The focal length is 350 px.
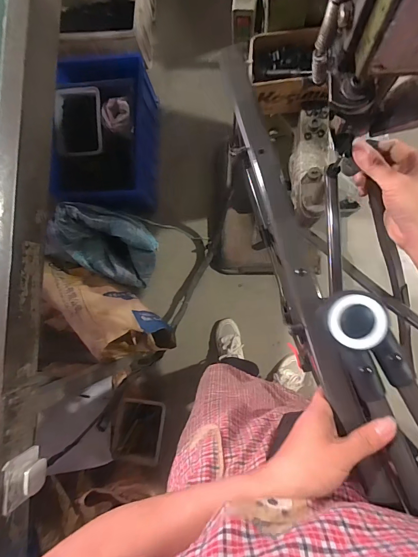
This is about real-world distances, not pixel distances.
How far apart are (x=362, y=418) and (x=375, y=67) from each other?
1.002ft

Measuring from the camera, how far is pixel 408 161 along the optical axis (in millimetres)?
357

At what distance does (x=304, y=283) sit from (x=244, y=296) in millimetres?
969

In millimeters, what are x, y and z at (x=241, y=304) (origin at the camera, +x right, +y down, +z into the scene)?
(123, 102, 1339)

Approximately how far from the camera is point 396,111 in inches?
11.20

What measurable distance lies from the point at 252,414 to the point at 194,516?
0.313m

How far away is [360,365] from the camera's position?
0.331 meters

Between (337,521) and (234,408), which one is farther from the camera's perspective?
(234,408)

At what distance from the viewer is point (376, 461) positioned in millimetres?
341

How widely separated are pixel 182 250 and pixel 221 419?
0.909 meters

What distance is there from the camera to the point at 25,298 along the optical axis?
0.636m

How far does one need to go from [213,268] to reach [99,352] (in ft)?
1.757

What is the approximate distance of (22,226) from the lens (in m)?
0.638

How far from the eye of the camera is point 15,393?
1.991 feet

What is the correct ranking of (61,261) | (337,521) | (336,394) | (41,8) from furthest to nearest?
(61,261)
(41,8)
(336,394)
(337,521)

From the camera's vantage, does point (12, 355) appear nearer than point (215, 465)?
No

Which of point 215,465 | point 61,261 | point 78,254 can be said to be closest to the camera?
point 215,465

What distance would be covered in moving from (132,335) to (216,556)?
37.86 inches

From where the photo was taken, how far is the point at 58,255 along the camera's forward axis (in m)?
1.338

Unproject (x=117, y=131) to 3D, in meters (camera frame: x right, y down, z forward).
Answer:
(-0.325, -0.523, 1.235)

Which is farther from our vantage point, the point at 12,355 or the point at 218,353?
the point at 218,353

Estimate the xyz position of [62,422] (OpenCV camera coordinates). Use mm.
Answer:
(-525, 517, 1245)

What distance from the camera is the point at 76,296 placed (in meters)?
1.096
